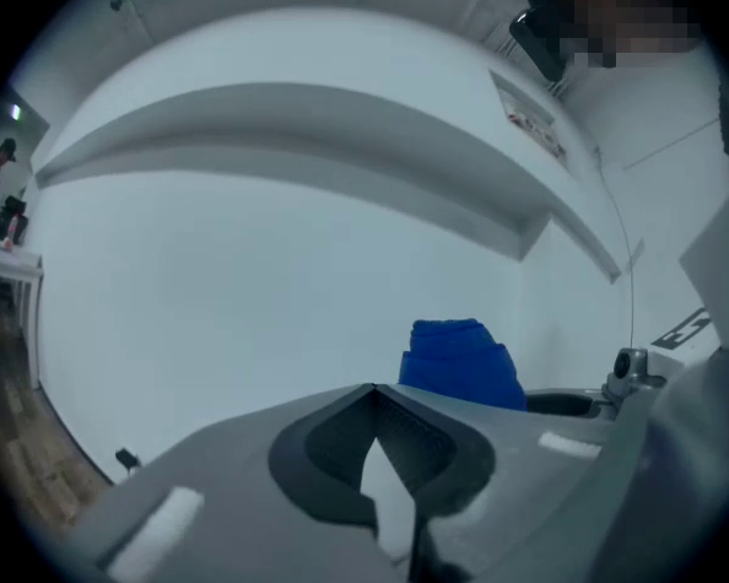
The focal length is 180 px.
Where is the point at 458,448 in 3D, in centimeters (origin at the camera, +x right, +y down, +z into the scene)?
(3.0, 5.1, 4.5)

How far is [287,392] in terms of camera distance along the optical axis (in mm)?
362

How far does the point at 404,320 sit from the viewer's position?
1.388 feet

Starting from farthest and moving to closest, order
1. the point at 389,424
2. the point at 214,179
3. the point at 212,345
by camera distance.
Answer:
the point at 214,179 → the point at 212,345 → the point at 389,424

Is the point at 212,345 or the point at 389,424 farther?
the point at 212,345

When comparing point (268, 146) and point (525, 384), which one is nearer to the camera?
point (525, 384)

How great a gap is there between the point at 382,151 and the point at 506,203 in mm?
410

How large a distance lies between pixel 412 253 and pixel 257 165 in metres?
0.50

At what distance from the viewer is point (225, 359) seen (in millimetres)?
352

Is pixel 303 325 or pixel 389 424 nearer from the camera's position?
pixel 389 424

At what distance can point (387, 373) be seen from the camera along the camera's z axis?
1.309 feet

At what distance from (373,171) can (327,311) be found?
401 millimetres

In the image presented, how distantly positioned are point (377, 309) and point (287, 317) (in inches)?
7.86

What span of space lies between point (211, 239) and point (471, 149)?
26.55 inches

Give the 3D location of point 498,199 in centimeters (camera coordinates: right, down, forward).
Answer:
(41.2, -28.6, 45.6)

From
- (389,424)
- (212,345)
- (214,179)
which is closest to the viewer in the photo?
(389,424)

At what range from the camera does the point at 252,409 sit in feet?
1.12

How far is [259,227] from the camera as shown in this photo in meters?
0.41

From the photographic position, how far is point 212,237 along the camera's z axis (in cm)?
38.5

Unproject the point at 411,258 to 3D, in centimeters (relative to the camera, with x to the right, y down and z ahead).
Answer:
(11.7, -8.3, 44.7)

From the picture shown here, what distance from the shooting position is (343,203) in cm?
44.1

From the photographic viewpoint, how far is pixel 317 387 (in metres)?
0.37

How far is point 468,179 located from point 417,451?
1.974 feet
